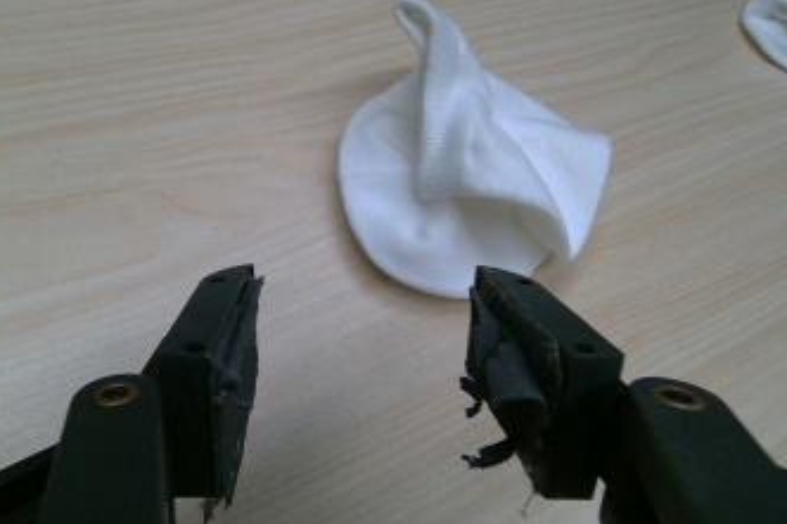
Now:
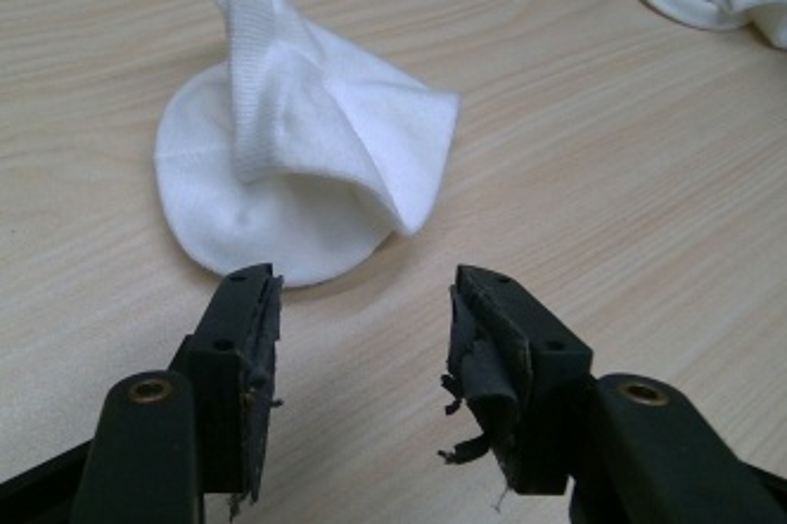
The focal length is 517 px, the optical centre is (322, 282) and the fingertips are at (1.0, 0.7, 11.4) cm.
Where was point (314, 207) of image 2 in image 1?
[479, 227]
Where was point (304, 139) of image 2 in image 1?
[493, 167]
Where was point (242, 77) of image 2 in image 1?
[433, 108]
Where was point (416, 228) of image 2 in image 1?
[575, 254]
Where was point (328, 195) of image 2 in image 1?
[493, 218]
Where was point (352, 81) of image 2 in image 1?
[514, 117]
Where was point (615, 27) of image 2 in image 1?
[736, 78]
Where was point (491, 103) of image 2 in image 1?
[623, 144]
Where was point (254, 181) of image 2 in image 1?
[432, 200]
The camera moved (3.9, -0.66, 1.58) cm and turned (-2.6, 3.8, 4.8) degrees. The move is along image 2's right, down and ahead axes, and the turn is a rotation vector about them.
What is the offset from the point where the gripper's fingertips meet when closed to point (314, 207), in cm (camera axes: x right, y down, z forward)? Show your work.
Match in image 1: (479, 227)
Lens distortion: small
Without the rotation = (479, 227) rotated by (2.6, -3.8, -4.8) degrees = (437, 193)
Shift in x = 437 - 314 = 123 px
Pixels from centre = 437 - 322 = 115 px
Depth = (focal length × move right - pixels from centre × move ahead) / shift = (517 × 3.9 - 115 × 1.58) / 123 = (2016.3 - 181.7) / 123 = 1834.6 / 123 = 14.9 cm
Right of the camera = (x - centre x) × depth / focal length = (314 - 322) × 14.9 / 517 = -0.2 cm
Down from the camera = (y - centre y) × depth / focal length = (207 - 282) × 14.9 / 517 = -2.2 cm
Offset = (right, down, depth) - fingertips = (-0.2, -2.2, 14.9) - (1.0, 0.7, 11.4) = (-1.2, -2.9, 3.5) cm
Between the fingers? no
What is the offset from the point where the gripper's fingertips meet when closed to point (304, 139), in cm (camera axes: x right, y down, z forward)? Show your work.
Match in image 1: (493, 167)
Lens distortion: small
Without the rotation = (493, 167) rotated by (2.6, -3.8, -4.8) degrees = (446, 132)
Shift in x = 446 - 304 = 142 px
Pixels from centre = 446 - 322 = 124 px
Depth = (focal length × move right - pixels from centre × move ahead) / shift = (517 × 3.9 - 124 × 1.58) / 142 = (2016.3 - 195.92) / 142 = 1820.38 / 142 = 12.8 cm
Right of the camera = (x - centre x) × depth / focal length = (304 - 322) × 12.8 / 517 = -0.4 cm
Down from the camera = (y - centre y) × depth / focal length = (139 - 282) × 12.8 / 517 = -3.5 cm
Offset = (right, down, depth) - fingertips = (-0.4, -3.5, 12.8) - (1.0, 0.7, 11.4) = (-1.4, -4.2, 1.4) cm
Between the fingers? no
